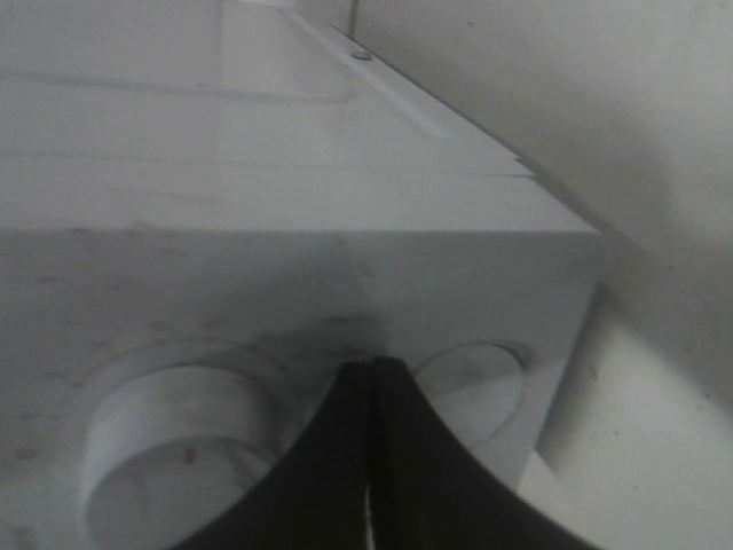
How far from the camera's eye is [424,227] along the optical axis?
0.113 meters

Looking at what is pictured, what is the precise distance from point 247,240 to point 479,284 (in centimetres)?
5.1

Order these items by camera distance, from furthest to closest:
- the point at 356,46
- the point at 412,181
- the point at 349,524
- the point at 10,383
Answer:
the point at 356,46
the point at 412,181
the point at 10,383
the point at 349,524

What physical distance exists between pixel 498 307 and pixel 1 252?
0.310 ft

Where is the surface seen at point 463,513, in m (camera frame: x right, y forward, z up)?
(0.011, 0.066, -0.030)

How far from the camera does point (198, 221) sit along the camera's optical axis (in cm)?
9.8

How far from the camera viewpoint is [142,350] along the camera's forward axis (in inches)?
4.08

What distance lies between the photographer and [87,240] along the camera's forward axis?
0.091 m

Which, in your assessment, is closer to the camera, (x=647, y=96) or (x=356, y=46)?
(x=647, y=96)

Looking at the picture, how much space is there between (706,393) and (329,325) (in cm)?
8.6

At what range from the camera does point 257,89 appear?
17.3cm

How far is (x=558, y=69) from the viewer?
0.566 feet

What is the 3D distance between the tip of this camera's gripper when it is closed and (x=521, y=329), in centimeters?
4.0

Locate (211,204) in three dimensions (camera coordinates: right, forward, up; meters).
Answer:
(-0.028, 0.103, 0.009)

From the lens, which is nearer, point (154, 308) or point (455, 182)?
point (154, 308)

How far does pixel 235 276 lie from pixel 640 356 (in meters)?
0.105

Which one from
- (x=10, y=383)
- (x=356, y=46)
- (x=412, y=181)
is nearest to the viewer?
(x=10, y=383)

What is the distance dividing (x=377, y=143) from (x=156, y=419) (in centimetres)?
8.8

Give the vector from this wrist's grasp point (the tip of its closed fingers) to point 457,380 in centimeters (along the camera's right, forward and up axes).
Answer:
(2.1, 1.4, 0.1)

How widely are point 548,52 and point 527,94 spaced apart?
0.56 inches

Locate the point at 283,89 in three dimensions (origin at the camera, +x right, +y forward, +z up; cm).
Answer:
(-2.6, 17.9, 5.1)

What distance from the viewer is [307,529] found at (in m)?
0.062

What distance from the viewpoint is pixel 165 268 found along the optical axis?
0.097 metres

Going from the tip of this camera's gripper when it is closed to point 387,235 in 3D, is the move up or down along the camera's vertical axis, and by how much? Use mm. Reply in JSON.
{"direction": "up", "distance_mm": 35}

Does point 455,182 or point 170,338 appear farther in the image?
point 455,182

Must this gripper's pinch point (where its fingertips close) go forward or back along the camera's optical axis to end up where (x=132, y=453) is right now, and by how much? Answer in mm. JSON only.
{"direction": "back", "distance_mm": 24}

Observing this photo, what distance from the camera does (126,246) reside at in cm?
9.4
